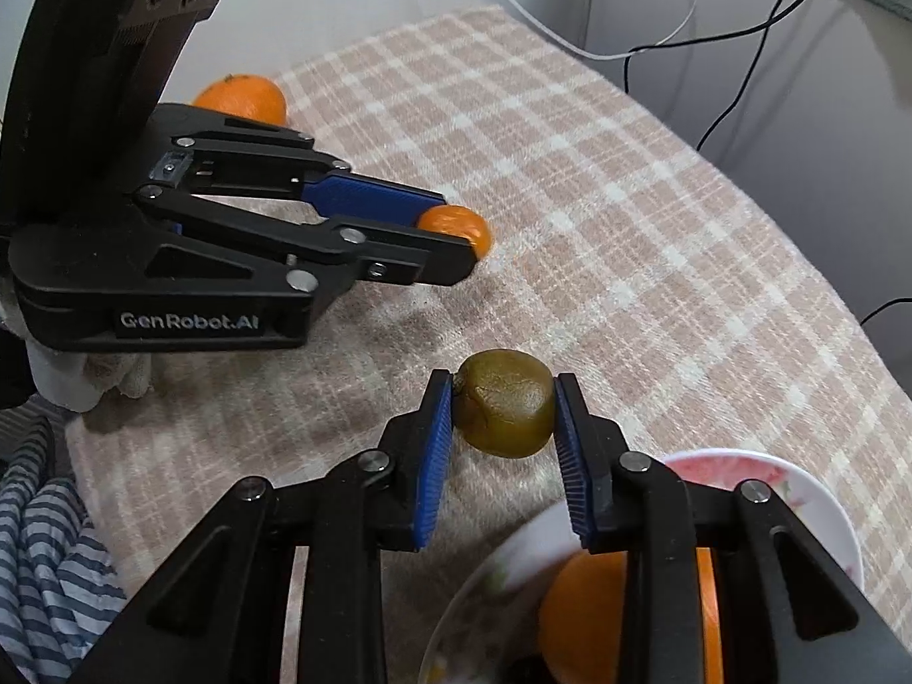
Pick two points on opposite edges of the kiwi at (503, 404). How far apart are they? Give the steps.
True size: about 3.4 cm
Opposite edges: (503, 349), (503, 458)
Size in the image = 458 - 349 = 109 px
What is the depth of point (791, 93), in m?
0.271
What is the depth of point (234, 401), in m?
0.152
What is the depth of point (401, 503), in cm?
7.0
